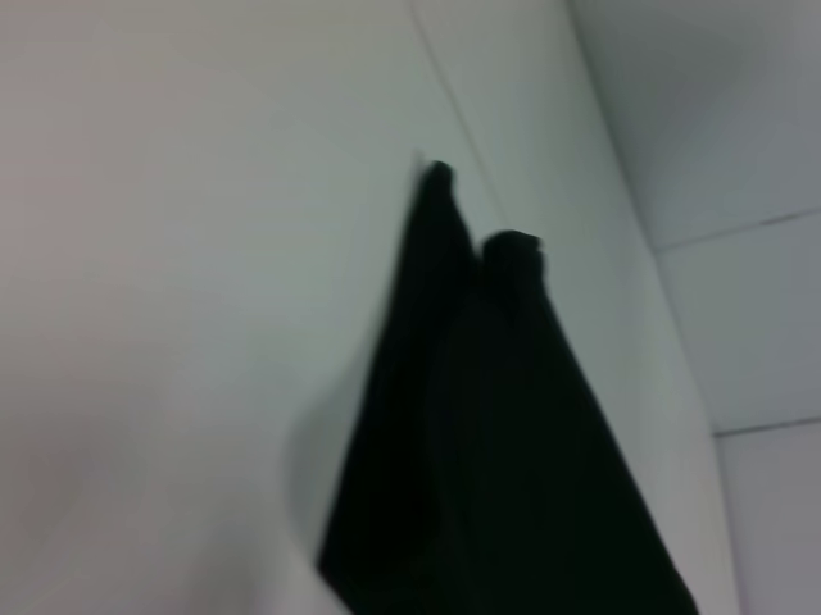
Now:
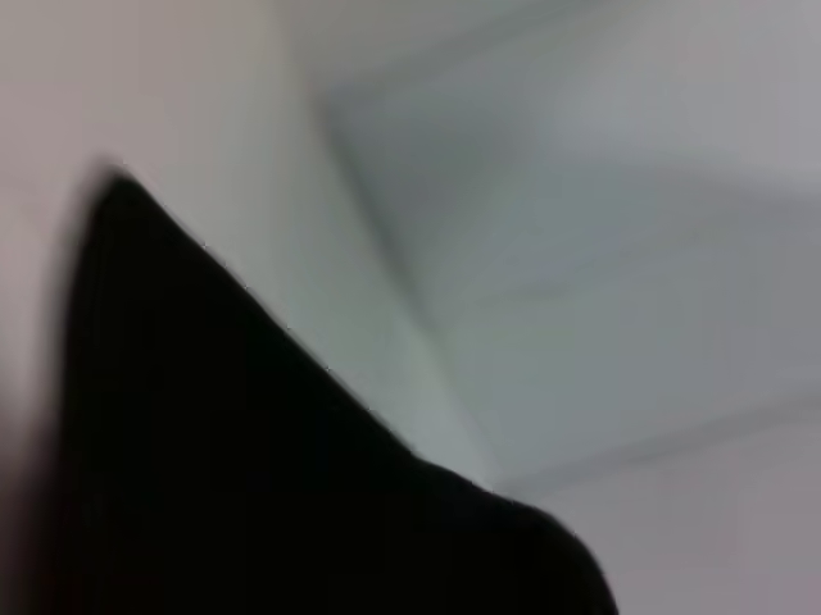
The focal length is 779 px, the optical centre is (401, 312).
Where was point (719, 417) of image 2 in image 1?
out of view
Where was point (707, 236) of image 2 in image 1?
out of view
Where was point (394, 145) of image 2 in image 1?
[636, 40]
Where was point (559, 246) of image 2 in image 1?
[794, 160]
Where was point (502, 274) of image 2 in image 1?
[726, 185]
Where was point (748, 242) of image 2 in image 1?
out of view
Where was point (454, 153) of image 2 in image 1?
[698, 52]
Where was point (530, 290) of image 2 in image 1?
[754, 204]
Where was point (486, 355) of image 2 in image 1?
[694, 268]
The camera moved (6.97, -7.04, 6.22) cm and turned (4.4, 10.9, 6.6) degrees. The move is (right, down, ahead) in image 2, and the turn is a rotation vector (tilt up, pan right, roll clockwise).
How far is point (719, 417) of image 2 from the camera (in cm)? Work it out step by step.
Match in image 1: out of view, so can't triangulate
Depth by eye ≈ 116.2 cm
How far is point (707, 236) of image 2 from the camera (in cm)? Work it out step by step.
Match in image 1: out of view, so can't triangulate
Depth by eye ≈ 100.0 cm
